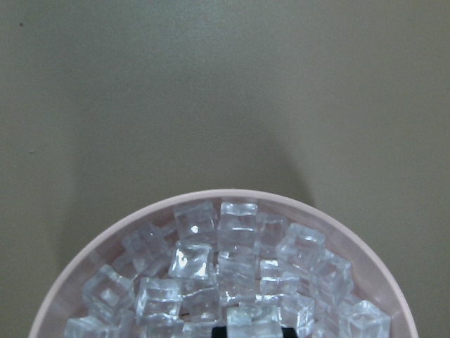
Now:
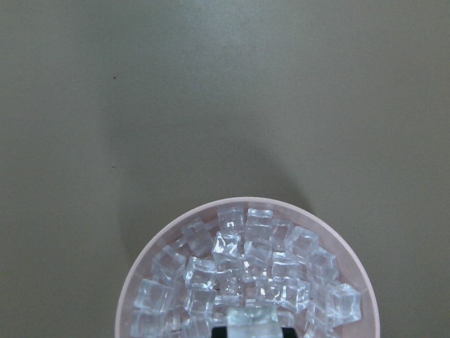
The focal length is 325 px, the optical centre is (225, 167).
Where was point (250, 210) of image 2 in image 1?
[224, 206]
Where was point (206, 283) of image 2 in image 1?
[168, 312]
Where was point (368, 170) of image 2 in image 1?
[381, 136]
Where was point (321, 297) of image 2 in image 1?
[331, 319]
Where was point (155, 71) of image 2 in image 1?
[81, 13]
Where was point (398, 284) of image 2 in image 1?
[422, 281]
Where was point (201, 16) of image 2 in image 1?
out of view
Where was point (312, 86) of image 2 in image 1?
[302, 25]
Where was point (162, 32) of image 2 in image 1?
out of view
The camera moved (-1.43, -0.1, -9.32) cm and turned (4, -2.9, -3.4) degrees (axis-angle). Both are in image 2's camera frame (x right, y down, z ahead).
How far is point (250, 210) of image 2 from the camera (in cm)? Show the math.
Match in image 1: (224, 206)
Lens distortion: small
Corrected for the turn = (224, 206) rotated by (-4, 2.9, 3.4) degrees = (238, 230)
Disparity in y = 230 − 210 = 20 px
Pixels from centre = 230 − 167 = 63 px
Depth = (focal length × move down − pixels from centre × move ahead) / disparity = (325 × (-0.1) − 63 × (-9.32)) / 20 = (-32.5 − (-587.16)) / 20 = 554.66 / 20 = 27.7 cm
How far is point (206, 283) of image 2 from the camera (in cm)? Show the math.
Match in image 1: (168, 312)
Lens distortion: small
Corrected for the turn = (168, 312) rotated by (-4, 2.9, 3.4) degrees = (174, 335)
Disparity in y = 335 − 283 = 52 px
Pixels from centre = 335 − 167 = 168 px
Depth = (focal length × move down − pixels from centre × move ahead) / disparity = (325 × (-0.1) − 168 × (-9.32)) / 52 = (-32.5 − (-1565.76)) / 52 = 1533.26 / 52 = 29.5 cm
